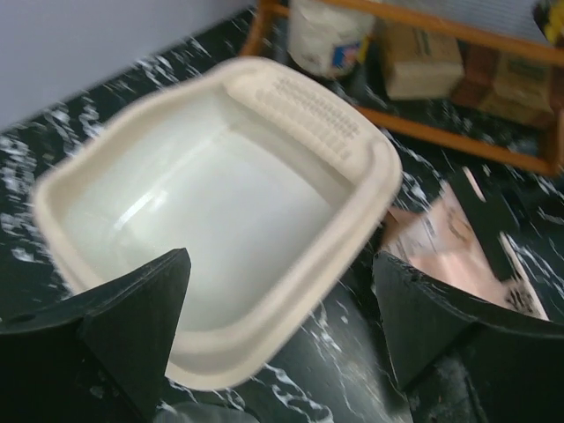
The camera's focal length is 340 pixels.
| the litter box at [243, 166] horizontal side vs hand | Left |
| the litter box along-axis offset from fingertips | 28.4 cm |
